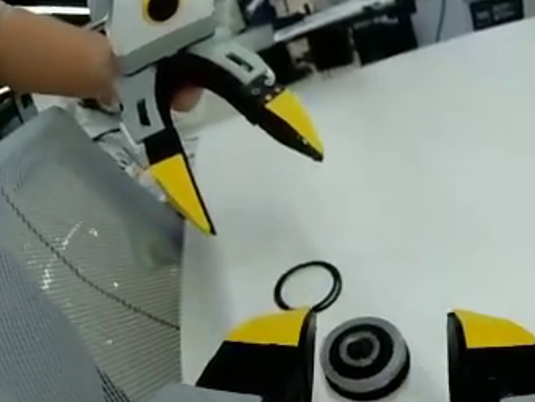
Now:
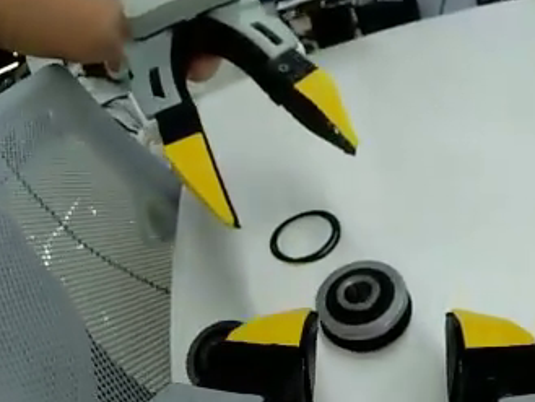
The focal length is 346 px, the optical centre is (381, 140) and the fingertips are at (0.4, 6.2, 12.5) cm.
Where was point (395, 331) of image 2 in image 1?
[394, 383]
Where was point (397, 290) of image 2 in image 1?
[396, 345]
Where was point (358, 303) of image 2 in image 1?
[360, 359]
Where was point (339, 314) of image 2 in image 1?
[341, 369]
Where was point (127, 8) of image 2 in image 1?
[116, 48]
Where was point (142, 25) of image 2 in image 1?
[129, 62]
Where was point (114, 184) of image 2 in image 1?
[109, 218]
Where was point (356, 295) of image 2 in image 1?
[358, 351]
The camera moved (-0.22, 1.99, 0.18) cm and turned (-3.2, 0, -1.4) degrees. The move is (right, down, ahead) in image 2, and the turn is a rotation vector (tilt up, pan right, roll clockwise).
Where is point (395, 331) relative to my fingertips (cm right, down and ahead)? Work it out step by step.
In image 1: (394, 383)
Lens distortion: too large to triangulate
Depth ≈ 13.0 cm
Right of the camera ≈ 0.6 cm
Down from the camera ≈ 8.1 cm
From the fingertips = (right, down, depth) - fingertips = (0.6, 8.1, 13.0) - (0.4, 6.2, 12.5) = (0.2, 1.9, 0.5) cm
Between the fingers? no
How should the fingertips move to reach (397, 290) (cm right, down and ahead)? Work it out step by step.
In image 1: (396, 345)
Lens distortion: too large to triangulate
Depth ≈ 13.8 cm
Right of the camera ≈ 0.7 cm
Down from the camera ≈ 6.4 cm
From the fingertips = (right, down, depth) - fingertips = (0.7, 6.4, 13.8) - (0.4, 6.2, 12.5) = (0.3, 0.2, 1.3) cm
Between the fingers? maybe
